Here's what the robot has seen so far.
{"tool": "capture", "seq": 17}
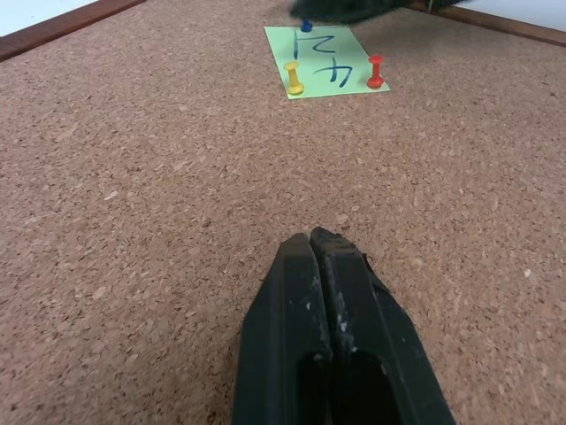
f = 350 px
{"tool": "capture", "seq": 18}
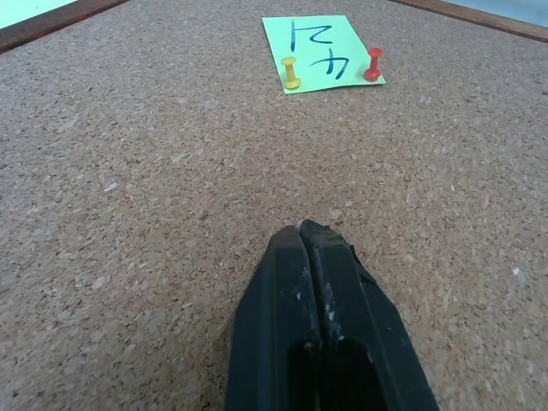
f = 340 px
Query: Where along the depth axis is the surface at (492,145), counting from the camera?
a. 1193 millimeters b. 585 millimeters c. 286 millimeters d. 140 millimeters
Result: d
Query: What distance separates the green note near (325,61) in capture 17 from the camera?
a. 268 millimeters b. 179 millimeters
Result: b
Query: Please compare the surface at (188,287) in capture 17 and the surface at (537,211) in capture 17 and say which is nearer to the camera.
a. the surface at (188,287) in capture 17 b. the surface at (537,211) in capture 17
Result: a
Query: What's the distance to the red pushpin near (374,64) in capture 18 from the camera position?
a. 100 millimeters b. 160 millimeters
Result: b
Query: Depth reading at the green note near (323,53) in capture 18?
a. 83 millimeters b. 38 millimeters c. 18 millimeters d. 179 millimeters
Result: d
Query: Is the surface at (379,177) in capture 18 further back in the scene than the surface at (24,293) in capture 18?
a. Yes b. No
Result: a
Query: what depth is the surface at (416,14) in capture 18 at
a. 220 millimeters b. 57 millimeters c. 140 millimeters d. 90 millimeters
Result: a
